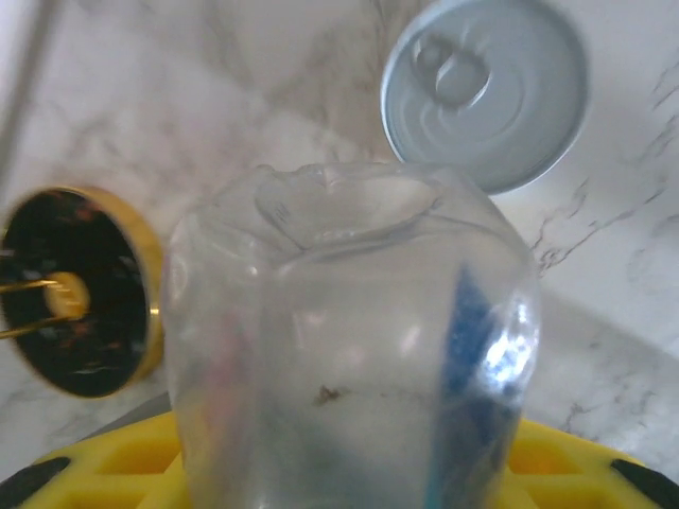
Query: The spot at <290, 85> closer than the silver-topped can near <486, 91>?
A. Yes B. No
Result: B
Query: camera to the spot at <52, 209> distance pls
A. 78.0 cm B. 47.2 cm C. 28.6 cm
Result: C
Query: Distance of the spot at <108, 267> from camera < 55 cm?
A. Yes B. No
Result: A
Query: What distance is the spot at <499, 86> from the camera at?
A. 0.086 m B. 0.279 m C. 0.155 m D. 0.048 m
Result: C
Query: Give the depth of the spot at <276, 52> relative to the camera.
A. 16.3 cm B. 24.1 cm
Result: B
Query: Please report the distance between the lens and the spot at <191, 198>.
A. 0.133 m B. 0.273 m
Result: B
